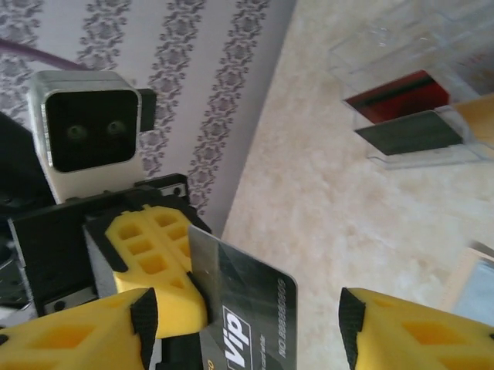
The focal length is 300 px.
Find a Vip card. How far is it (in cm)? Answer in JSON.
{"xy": [247, 305], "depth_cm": 10.0}
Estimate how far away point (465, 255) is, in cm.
24.4
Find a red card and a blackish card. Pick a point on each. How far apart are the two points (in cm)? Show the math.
Red card: pixel (397, 97), depth: about 26.3 cm
Blackish card: pixel (413, 132), depth: about 27.3 cm
Offset in the image plane: about 3.4 cm
Depth offset = 27.3 - 26.3 = 1.0 cm
Distance = sqrt(offset in the image plane^2 + depth offset^2) = sqrt(3.4^2 + 1.0^2) = 3.5 cm
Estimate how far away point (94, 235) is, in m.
0.135
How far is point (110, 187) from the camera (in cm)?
17.4
